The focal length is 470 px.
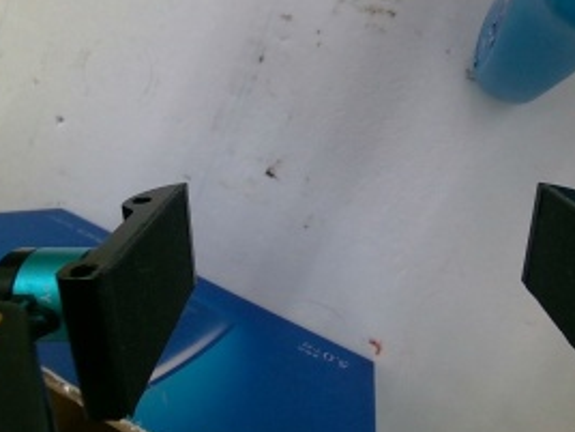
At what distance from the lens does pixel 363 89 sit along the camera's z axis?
0.980ft

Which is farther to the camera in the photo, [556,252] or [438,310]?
[438,310]

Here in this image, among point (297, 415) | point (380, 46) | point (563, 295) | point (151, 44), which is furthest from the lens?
point (151, 44)

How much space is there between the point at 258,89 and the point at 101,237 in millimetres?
142

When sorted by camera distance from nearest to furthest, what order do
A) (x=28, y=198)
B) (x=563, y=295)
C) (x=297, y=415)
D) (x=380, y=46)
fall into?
(x=563, y=295), (x=297, y=415), (x=380, y=46), (x=28, y=198)

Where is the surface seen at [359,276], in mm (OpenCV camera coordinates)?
(48, 40, 310)

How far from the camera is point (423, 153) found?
0.296 metres

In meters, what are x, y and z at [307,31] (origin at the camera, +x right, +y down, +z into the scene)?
(0.014, -0.121, 0.301)

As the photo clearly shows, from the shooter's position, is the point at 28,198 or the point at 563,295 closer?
the point at 563,295

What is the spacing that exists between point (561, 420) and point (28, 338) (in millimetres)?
338

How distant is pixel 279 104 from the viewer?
12.14 inches

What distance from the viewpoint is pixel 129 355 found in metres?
0.080

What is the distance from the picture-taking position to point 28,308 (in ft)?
0.261

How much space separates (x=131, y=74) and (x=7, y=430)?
30.8 centimetres

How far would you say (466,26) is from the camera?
0.285m

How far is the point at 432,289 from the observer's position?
303mm

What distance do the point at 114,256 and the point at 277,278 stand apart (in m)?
0.245

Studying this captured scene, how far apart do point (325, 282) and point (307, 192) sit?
6.2 centimetres

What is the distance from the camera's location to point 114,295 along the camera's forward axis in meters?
0.075

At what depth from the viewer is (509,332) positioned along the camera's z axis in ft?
0.976

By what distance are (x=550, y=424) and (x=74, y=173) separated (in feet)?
1.202

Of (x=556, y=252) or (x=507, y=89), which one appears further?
(x=507, y=89)

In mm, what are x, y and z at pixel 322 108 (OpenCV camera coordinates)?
(24, -71, 304)
